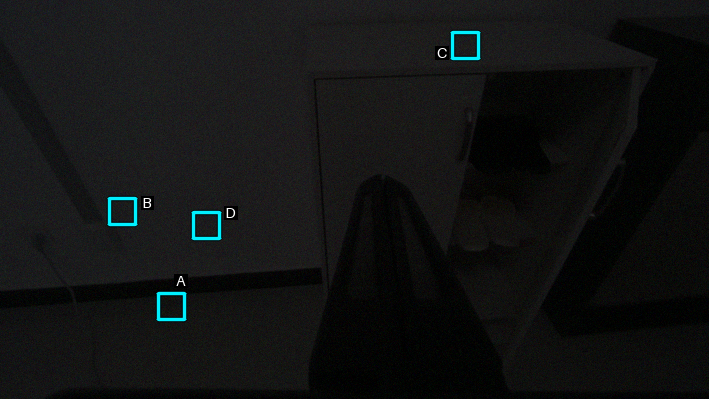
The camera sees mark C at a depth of 57 cm.
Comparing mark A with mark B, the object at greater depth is mark A.
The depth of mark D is 96 cm.
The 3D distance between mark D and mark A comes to 31 cm.
